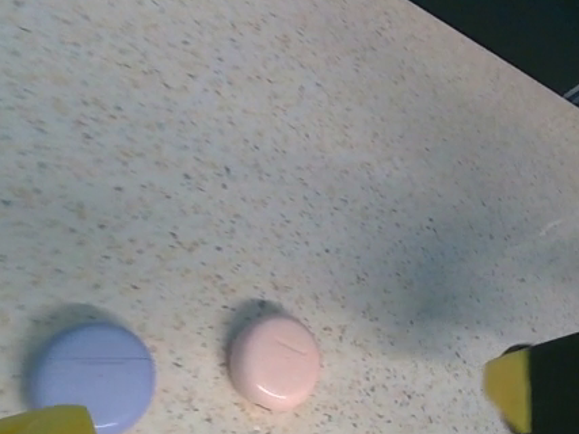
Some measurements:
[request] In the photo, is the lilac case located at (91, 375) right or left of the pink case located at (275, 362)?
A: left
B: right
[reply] A
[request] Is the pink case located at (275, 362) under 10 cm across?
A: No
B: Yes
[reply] B
